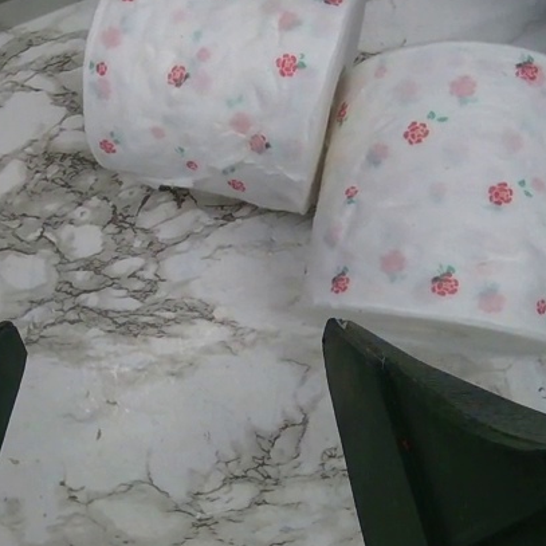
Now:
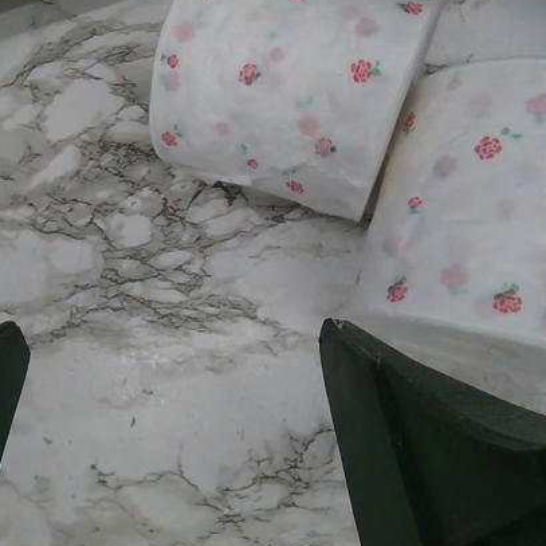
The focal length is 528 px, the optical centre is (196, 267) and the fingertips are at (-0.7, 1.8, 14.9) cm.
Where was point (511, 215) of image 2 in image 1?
[443, 198]
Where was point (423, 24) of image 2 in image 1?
[344, 15]
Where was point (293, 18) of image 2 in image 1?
[216, 16]
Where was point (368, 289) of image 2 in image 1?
[313, 282]
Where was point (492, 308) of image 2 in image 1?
[430, 292]
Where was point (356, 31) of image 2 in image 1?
[279, 26]
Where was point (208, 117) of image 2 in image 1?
[143, 122]
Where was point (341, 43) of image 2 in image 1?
[265, 39]
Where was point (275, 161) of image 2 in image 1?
[213, 161]
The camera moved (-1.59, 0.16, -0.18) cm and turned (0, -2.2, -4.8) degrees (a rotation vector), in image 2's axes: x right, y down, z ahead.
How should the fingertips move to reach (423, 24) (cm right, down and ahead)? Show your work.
Match in image 1: (344, 15)
Lens distortion: small
Corrected for the turn = (344, 15) rotated by (0, 2.2, 4.8) degrees = (387, 26)
Shift in x = 387 − 423 = -36 px
Pixels from centre = 387 − 196 = 191 px
Depth = (focal length × move right − pixels from centre × move ahead) / shift = (528 × (-1.59) − 191 × (-0.18)) / (-36) = (-839.52 − (-34.38)) / (-36) = -805.14 / (-36) = 22.4 cm
Right of the camera = (x − centre x) × depth / focal length = (423 − 196) × 22.4 / 528 = 9.6 cm
Down from the camera = (y − centre y) × depth / focal length = (24 − 267) × 22.4 / 528 = -10.3 cm
Offset = (right, down, depth) − fingertips = (9.6, -10.3, 22.4) − (-0.7, 1.8, 14.9) = (10.3, -12.1, 7.5) cm
Between the fingers? no
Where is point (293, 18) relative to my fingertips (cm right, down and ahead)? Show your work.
Match in image 1: (216, 16)
Lens distortion: small
Corrected for the turn = (216, 16) rotated by (0, 2.2, 4.8) degrees = (257, 19)
Shift in x = 257 − 293 = -36 px
Pixels from centre = 257 − 196 = 61 px
Depth = (focal length × move right − pixels from centre × move ahead) / shift = (528 × (-1.59) − 61 × (-0.18)) / (-36) = (-839.52 − (-10.98)) / (-36) = -828.54 / (-36) = 23.0 cm
Right of the camera ≈ 4.2 cm
Down from the camera ≈ -11.0 cm
Offset = (right, down, depth) − fingertips = (4.2, -11.0, 23.0) − (-0.7, 1.8, 14.9) = (4.9, -12.8, 8.1) cm
Between the fingers? no
